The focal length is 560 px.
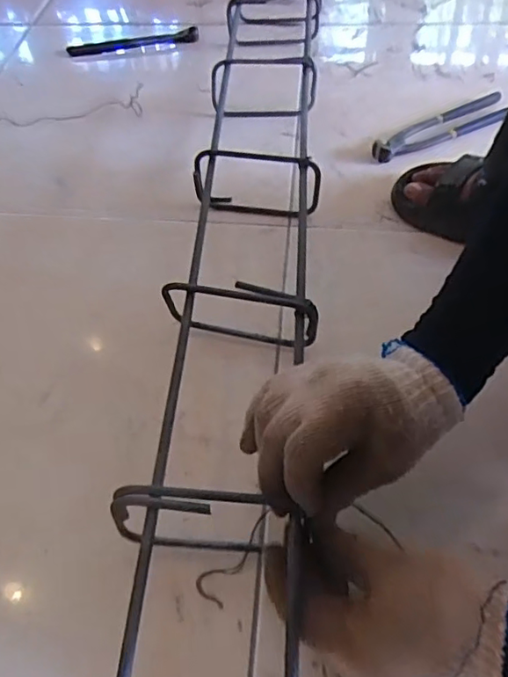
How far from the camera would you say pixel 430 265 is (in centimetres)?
59.9

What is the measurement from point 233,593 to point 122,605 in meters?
0.084

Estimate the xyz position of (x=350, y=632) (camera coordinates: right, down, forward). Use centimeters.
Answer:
(5.8, 18.0, 35.7)

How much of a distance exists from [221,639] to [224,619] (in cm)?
1.3

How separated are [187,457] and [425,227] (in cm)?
36.8

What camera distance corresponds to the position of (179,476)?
1.598 feet

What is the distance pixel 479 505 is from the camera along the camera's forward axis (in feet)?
1.565

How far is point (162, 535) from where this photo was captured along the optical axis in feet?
1.443

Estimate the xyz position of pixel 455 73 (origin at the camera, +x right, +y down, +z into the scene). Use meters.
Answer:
(0.313, -0.414, 0.872)

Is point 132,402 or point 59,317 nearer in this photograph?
point 132,402

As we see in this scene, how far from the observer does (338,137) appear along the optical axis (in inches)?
29.72

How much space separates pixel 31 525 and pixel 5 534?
2.2cm

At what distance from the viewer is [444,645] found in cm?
34.7

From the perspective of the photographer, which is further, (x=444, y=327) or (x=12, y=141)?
(x=12, y=141)

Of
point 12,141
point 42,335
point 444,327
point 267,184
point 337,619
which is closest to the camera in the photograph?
point 337,619

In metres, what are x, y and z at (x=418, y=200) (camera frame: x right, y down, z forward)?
(0.187, -0.158, 0.643)

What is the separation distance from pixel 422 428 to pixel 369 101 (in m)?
0.615

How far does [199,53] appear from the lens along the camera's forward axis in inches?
35.24

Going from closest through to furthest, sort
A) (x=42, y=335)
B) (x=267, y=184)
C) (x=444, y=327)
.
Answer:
(x=444, y=327) → (x=42, y=335) → (x=267, y=184)

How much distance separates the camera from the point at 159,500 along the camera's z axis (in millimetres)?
381

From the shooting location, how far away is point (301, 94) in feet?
2.510

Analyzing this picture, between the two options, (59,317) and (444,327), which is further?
(59,317)

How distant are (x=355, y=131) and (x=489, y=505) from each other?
1.708 ft
